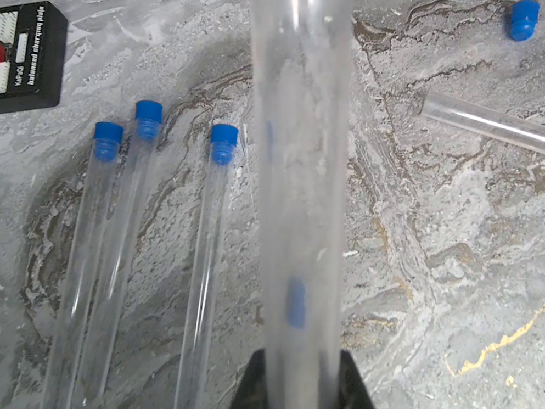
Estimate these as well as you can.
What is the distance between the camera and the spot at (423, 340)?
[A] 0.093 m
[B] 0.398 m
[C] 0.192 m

[C] 0.192 m

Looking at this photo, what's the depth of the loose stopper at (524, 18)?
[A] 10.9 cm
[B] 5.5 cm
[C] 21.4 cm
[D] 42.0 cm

[C] 21.4 cm

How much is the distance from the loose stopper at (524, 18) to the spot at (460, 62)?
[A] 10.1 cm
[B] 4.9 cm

[B] 4.9 cm

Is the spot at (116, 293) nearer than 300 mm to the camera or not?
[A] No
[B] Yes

[B] Yes

